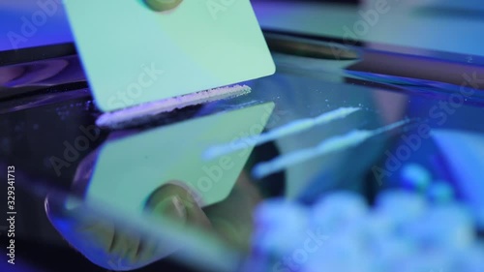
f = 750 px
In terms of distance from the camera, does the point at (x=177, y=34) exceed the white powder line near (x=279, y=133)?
Yes.
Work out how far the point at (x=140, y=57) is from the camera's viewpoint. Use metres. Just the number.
0.232
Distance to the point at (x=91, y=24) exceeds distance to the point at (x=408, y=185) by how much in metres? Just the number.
0.039
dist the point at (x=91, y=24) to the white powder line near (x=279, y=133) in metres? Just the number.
0.065
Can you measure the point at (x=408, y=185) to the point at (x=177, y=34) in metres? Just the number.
0.097
